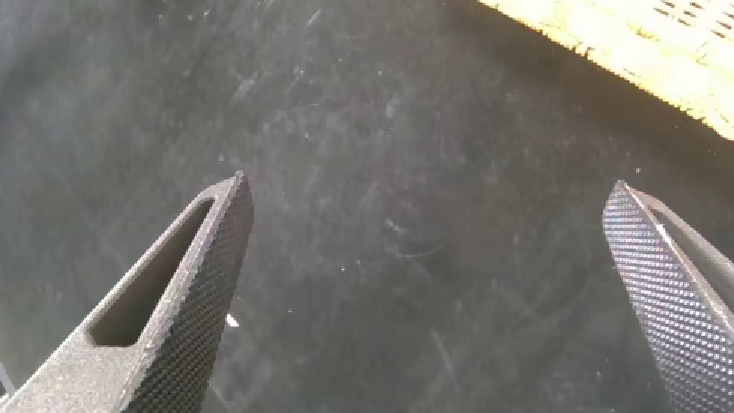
Depth estimate for the point at (338, 272), please. Answer in centimetres. Round it. Tell me briefly.
About 31 cm.
Depth estimate for the point at (71, 153), please. Answer in centimetres. Round it. Tell me briefly.
About 44 cm.
Depth estimate for the point at (421, 349), please. Answer in centimetres. Round it. Tell me briefly.
About 28 cm.
Depth estimate for the point at (412, 96), please. Answer in centimetres. Round it. Tell me briefly.
About 31 cm.
Depth estimate for the point at (174, 32), please. Answer in centimetres. Round it. Tell me briefly.
About 41 cm.
Depth estimate for the point at (351, 382), please. Answer in centimetres. Round it. Tell me briefly.
About 30 cm.
what is distance of the point at (452, 220) to the camera
Answer in centimetres. Round it. Tell me briefly.
About 29 cm from the camera.
